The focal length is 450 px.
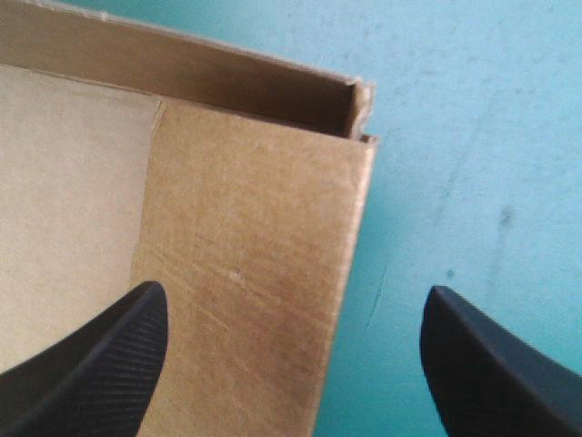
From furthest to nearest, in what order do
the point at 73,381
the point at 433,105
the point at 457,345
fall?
the point at 433,105 → the point at 457,345 → the point at 73,381

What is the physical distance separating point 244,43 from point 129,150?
7.8 cm

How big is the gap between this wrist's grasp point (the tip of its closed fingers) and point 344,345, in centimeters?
12.4

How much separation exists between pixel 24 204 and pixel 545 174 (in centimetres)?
26.0

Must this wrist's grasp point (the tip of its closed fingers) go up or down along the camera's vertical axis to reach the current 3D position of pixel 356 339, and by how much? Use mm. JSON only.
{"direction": "down", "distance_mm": 41}

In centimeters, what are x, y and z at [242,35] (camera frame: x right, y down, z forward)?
(-2.3, -7.8, 21.8)

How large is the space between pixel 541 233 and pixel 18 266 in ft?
0.875

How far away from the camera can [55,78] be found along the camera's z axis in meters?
0.225

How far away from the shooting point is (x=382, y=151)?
0.722 ft

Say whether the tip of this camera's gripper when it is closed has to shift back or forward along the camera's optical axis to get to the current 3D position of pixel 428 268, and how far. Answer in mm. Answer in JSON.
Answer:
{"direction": "forward", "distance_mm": 103}

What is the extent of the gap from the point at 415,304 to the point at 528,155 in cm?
9.0

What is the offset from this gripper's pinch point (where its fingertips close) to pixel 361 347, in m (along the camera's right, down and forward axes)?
(0.036, 0.046, 0.112)

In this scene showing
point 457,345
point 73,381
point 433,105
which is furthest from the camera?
point 433,105

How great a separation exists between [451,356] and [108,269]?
188 millimetres

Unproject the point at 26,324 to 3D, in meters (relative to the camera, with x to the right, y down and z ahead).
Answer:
(-0.141, 0.069, 0.244)

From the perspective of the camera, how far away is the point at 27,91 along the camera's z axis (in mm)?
227

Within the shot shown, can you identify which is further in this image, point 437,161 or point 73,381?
point 437,161

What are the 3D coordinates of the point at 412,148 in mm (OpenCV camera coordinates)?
(60, -23, 219)

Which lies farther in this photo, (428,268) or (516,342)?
(428,268)

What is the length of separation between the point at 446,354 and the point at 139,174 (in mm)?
173

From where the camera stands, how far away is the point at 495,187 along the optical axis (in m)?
0.217

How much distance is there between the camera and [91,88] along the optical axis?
0.735 feet

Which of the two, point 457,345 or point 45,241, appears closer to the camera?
point 457,345

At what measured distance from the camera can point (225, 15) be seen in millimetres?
217

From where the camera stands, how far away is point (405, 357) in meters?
0.232

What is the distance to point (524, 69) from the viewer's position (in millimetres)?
209

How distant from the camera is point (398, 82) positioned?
0.705ft
